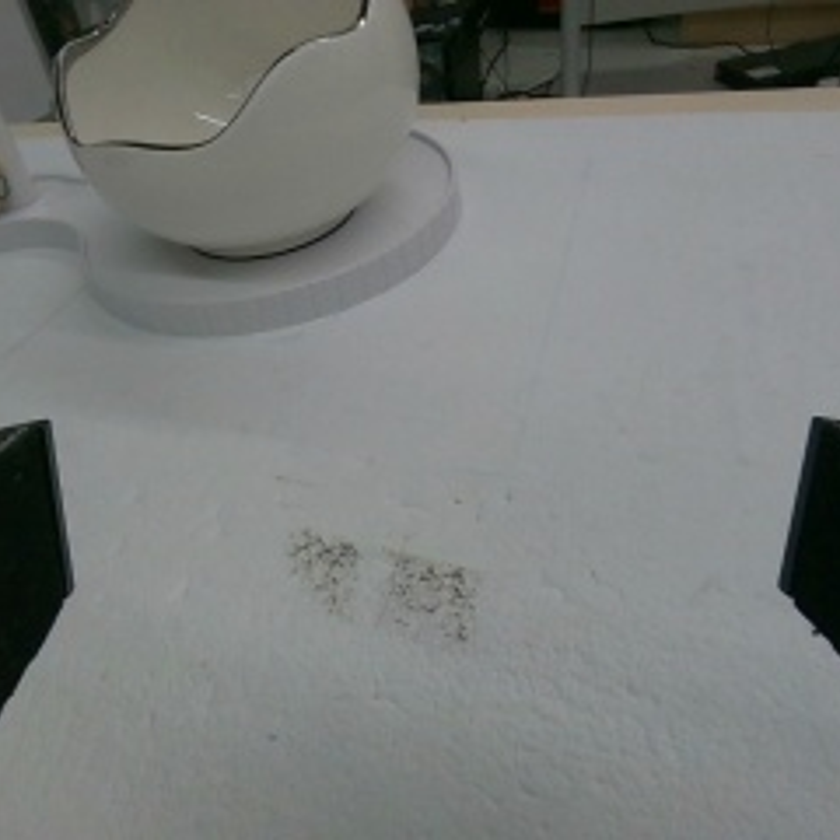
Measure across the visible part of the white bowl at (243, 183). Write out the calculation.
Real size ≈ 12.4 cm
Edge pixels: (64, 127), (407, 127)
Size in pixels = 407 - 64 = 343 px
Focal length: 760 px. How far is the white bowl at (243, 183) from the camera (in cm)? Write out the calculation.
Distance = focal length · real size / size in pixels = 760 · 12.4 / 343 = 27.5 cm
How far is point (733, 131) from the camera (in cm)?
34.0
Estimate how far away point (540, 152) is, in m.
0.359
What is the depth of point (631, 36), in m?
2.320
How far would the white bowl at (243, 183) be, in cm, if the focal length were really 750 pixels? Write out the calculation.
Distance = focal length · real size / size in pixels = 750 · 12.4 / 343 = 27.1 cm
